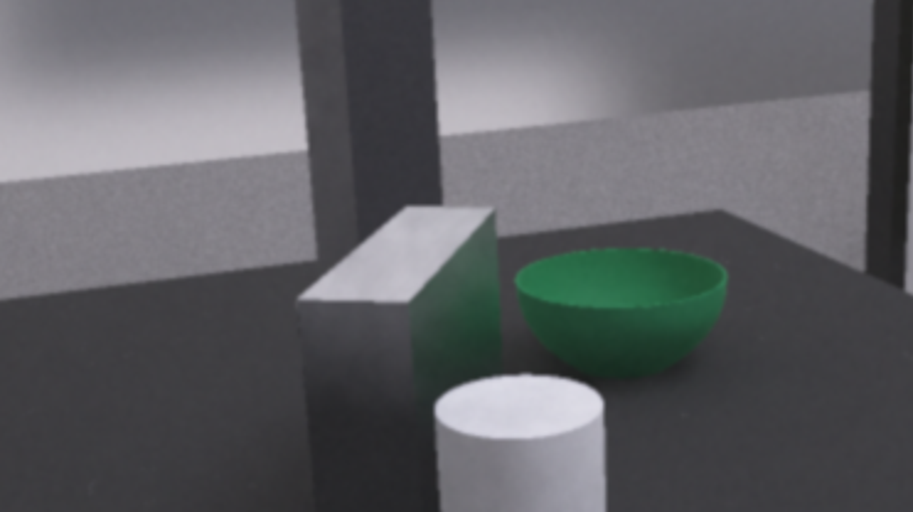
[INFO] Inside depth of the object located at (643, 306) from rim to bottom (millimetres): 40 millimetres
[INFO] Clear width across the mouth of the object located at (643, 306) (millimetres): 104 millimetres
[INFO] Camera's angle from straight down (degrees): 75 degrees
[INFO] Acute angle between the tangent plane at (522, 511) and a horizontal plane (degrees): 90 degrees
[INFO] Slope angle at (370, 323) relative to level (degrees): 90 degrees
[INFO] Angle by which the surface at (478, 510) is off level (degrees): 90 degrees
